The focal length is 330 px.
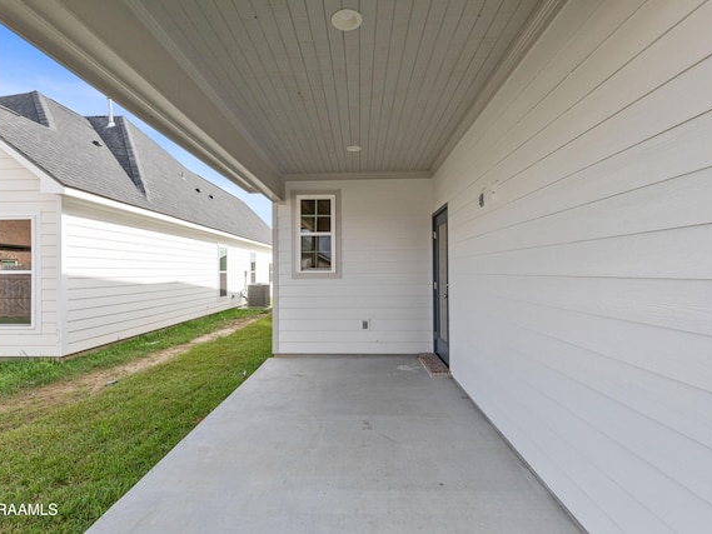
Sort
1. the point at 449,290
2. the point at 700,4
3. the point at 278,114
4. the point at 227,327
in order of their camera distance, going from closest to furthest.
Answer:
the point at 700,4 → the point at 278,114 → the point at 449,290 → the point at 227,327

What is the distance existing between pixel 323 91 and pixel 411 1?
111cm

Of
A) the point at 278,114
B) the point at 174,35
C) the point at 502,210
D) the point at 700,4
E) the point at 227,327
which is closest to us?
the point at 700,4

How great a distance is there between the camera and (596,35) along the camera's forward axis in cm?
164

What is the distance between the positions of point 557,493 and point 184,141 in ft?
11.7

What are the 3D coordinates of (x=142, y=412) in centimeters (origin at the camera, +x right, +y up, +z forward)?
(-210, -142, 320)

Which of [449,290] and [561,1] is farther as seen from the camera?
[449,290]

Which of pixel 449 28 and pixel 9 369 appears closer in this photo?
pixel 449 28

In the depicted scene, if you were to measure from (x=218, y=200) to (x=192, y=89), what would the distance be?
10.8m

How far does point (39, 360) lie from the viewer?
15.1 feet

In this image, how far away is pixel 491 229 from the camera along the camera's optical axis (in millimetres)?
2911

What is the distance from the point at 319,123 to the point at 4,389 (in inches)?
185

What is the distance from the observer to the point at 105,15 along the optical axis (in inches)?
62.5

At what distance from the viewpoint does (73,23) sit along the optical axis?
145 centimetres

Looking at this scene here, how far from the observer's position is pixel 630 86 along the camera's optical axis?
1.43m

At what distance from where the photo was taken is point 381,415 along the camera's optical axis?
3.12 m

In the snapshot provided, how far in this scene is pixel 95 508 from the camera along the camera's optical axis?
6.28 ft

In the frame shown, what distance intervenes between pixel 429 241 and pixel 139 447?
4312 millimetres

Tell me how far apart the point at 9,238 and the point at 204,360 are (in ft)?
11.0

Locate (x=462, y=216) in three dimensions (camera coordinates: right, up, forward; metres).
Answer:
(1.16, 0.55, 3.69)

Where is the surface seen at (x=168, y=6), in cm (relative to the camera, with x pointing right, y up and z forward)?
(-104, 144, 182)

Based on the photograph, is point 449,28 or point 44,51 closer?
point 44,51

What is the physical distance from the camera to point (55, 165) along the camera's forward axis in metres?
4.95
